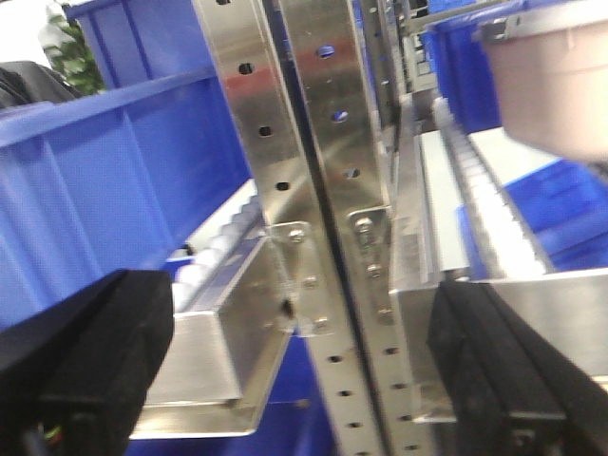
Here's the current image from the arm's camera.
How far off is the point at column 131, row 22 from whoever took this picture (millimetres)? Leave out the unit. 777
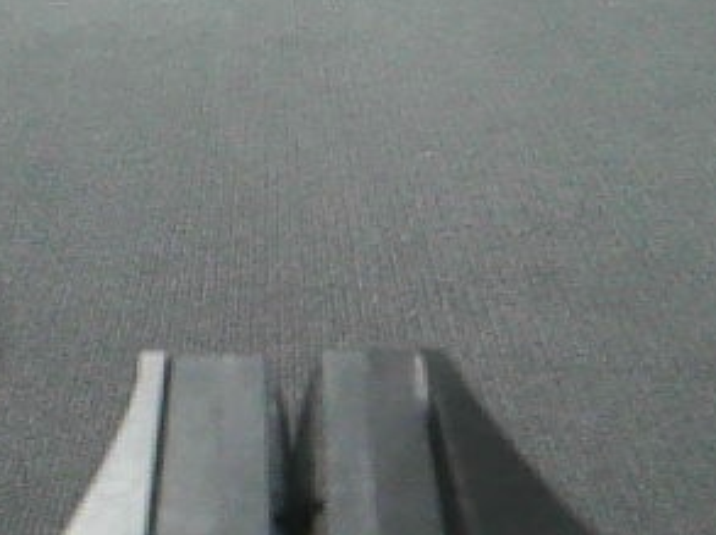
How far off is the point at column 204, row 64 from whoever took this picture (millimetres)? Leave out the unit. 690
